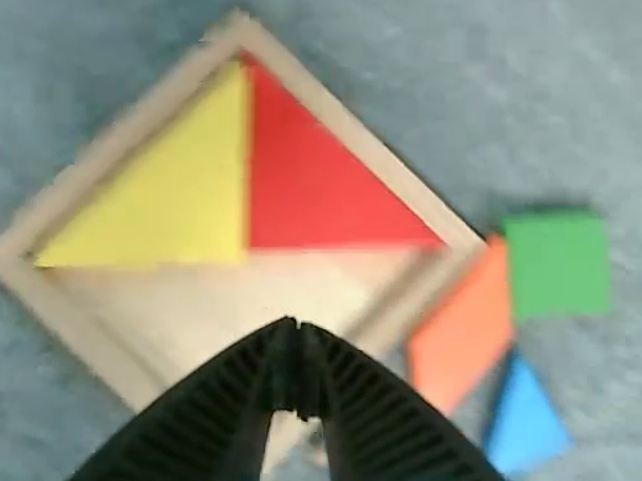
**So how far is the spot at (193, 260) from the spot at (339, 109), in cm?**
Roughly 7.1 cm

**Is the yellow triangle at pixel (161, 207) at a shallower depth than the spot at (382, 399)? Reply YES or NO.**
NO

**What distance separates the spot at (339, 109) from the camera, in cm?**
Roughly 19.9 cm

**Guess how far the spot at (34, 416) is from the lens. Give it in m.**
Roughly 0.200 m

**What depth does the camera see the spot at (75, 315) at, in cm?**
Roughly 19.5 cm

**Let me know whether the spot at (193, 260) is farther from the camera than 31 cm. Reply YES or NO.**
NO

